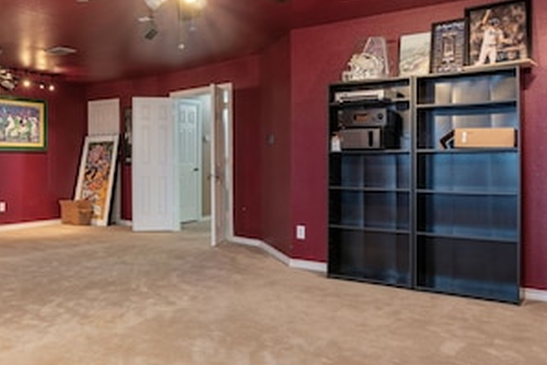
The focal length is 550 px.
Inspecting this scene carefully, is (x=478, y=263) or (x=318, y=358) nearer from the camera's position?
(x=318, y=358)

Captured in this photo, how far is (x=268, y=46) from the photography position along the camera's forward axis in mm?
6366

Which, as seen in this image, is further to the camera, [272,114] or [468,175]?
[272,114]

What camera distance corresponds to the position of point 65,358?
295cm

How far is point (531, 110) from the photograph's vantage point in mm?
4629

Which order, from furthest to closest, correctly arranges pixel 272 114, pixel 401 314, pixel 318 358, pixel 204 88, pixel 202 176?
1. pixel 202 176
2. pixel 204 88
3. pixel 272 114
4. pixel 401 314
5. pixel 318 358

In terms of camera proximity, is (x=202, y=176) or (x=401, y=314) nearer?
(x=401, y=314)

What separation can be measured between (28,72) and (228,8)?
4.43m

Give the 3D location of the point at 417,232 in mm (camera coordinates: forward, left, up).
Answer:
(4802, -1145, -395)

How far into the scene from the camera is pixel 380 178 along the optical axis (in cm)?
520

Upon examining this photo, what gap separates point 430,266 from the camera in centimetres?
492

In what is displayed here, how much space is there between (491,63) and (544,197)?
3.62 ft

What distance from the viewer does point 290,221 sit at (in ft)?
18.8

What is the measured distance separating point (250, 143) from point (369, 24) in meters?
2.41

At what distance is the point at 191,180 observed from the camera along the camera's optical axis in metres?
9.02

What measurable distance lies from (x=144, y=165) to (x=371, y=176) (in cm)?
395

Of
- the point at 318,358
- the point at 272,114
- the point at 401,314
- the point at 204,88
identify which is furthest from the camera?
the point at 204,88

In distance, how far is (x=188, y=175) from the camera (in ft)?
29.2

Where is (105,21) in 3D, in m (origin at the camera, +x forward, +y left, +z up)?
(4.92, 1.57, 1.51)

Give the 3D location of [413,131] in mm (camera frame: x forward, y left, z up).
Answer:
(4734, -1112, 432)

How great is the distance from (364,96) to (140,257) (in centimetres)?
286

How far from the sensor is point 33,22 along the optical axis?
4.92 metres

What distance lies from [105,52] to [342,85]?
302 cm
